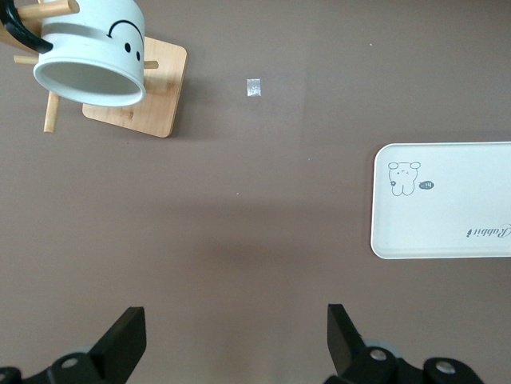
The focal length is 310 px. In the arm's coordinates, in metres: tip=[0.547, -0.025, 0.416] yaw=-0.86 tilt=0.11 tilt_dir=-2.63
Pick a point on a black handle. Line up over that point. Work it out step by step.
Black handle: pixel (21, 35)
Where the gripper would land: (257, 186)
Gap right in the image ≈ -0.177 m
Gap up in the image ≈ 0.173 m
Image right, in the arm's axes = (cos(yaw), sin(yaw)) = (cos(-0.86), sin(-0.86)) = (0.652, -0.758)
Image up, in the arm's axes = (-sin(yaw), cos(yaw)) = (0.758, 0.652)
Move = gap right · image right + gap up · image up = -0.177 · (0.652, -0.758) + 0.173 · (0.758, 0.652) = (0.016, 0.247) m
New position = tip + move = (0.547, -0.025) + (0.016, 0.247) = (0.563, 0.222) m
Length of the move = √(0.016² + 0.247²) = 0.248 m
Lined up to begin with (within 0.02 m)? 0.248 ≥ 0.02, so no
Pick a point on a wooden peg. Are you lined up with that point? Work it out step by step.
Wooden peg: pixel (52, 110)
Where the gripper would land: (257, 186)
Gap right in the image ≈ -0.207 m
Gap up in the image ≈ 0.121 m
Image right, in the arm's axes = (cos(yaw), sin(yaw)) = (cos(-0.86), sin(-0.86)) = (0.652, -0.758)
Image up, in the arm's axes = (-sin(yaw), cos(yaw)) = (0.758, 0.652)
Move = gap right · image right + gap up · image up = -0.207 · (0.652, -0.758) + 0.121 · (0.758, 0.652) = (-0.043, 0.236) m
New position = tip + move = (0.547, -0.025) + (-0.043, 0.236) = (0.504, 0.211) m
Length of the move = √((-0.043)² + 0.236²) = 0.240 m
Lined up (within 0.02 m)? 0.240 ≥ 0.02, so no
